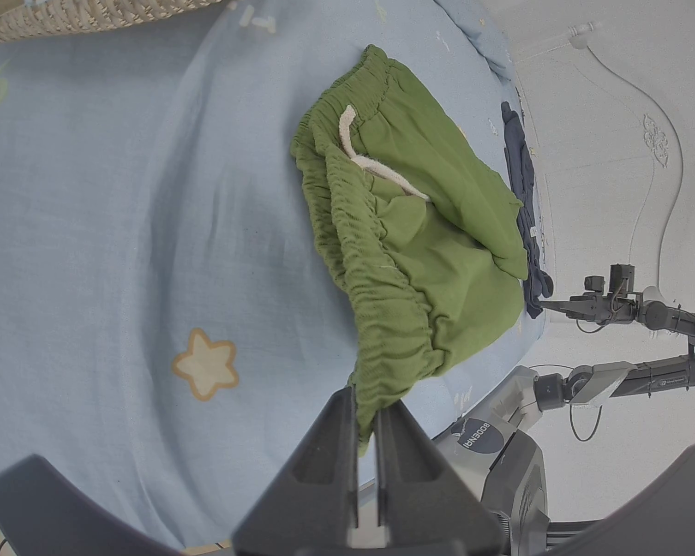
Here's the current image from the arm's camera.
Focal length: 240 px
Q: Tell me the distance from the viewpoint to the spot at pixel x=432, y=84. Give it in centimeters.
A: 27.1
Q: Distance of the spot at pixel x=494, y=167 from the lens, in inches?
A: 16.1
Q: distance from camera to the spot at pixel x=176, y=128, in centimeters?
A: 10.0
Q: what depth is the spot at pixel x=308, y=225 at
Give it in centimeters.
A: 15.5
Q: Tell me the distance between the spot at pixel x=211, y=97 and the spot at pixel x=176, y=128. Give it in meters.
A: 0.031
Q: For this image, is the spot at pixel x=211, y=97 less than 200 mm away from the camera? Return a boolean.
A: True
